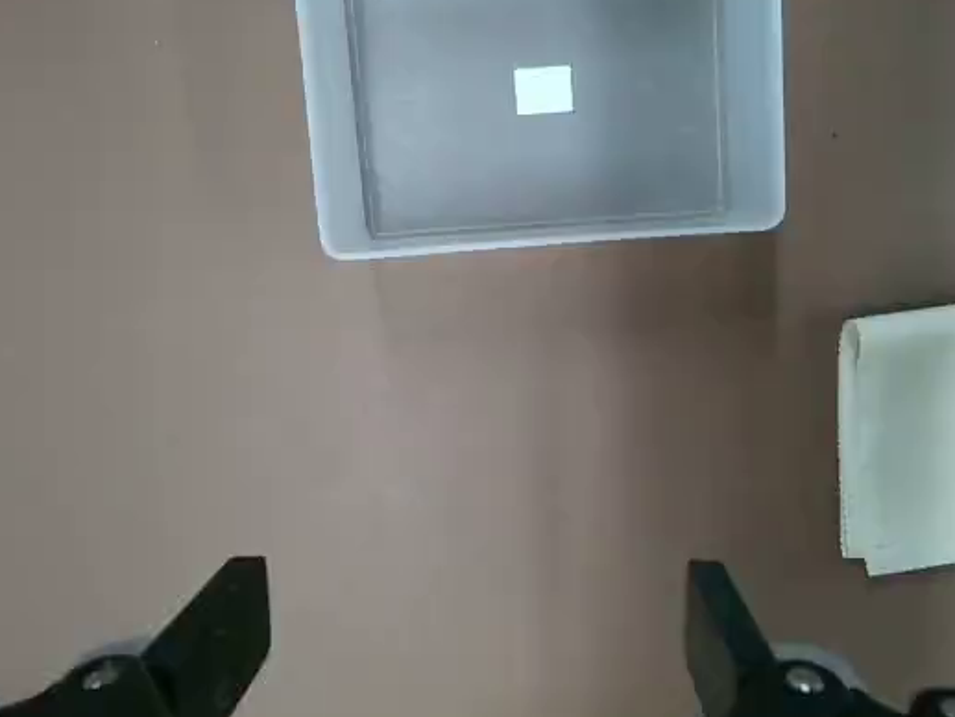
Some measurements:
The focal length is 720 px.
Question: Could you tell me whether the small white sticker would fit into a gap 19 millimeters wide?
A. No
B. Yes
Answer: A

